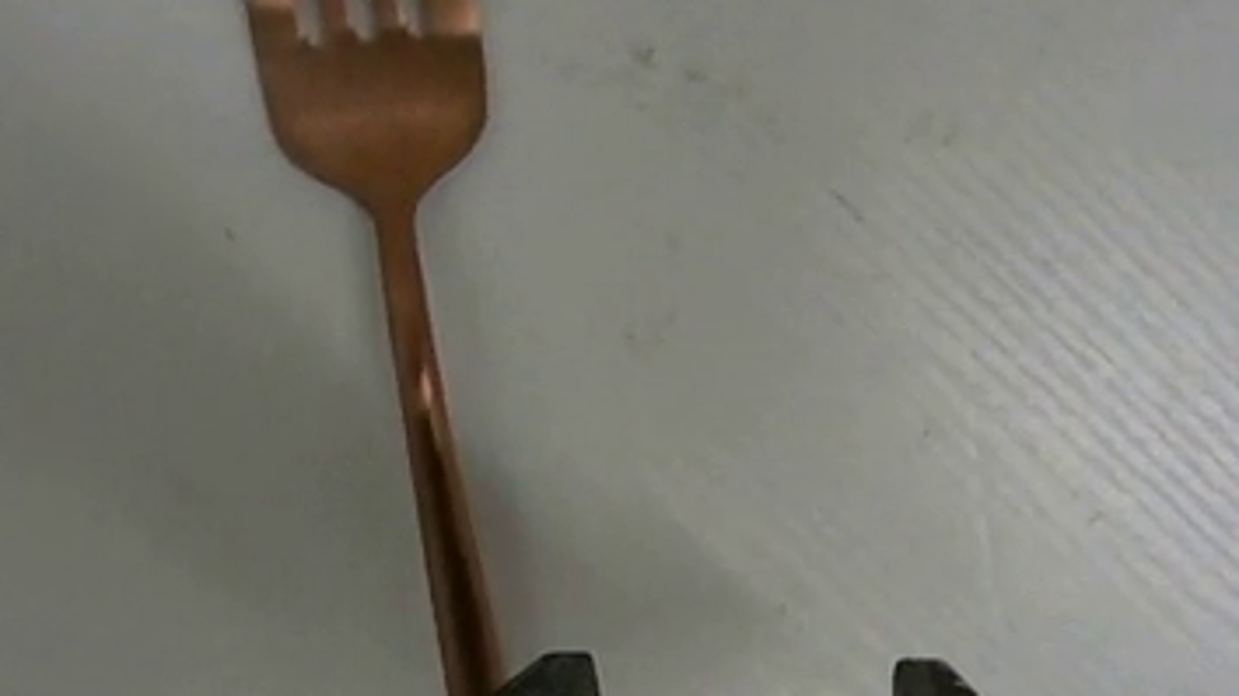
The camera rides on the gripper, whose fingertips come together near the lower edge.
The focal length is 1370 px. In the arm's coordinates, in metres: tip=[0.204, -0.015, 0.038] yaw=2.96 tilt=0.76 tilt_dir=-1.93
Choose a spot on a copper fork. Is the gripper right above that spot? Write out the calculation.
Copper fork: at (411, 334)
Where the gripper would land: (732, 611)
Error right in the image ~ -0.039 m
Error up in the image ~ 0.037 m
Image right, in the arm's axes = (cos(yaw), sin(yaw)) = (cos(2.96), sin(2.96)) = (-0.984, 0.181)
Image up, in the arm's axes = (-sin(yaw), cos(yaw)) = (-0.181, -0.984)
Move = error right * image right + error up * image up = -0.039 * (-0.984, 0.181) + 0.037 * (-0.181, -0.984) = (0.032, -0.043) m
New position = tip + move = (0.204, -0.015) + (0.032, -0.043) = (0.236, -0.058) m
Distance to move = sqrt(0.032**2 + (-0.043)**2) = 0.054 m
Lined up (within 0.02 m)? 0.054 >= 0.02, so no
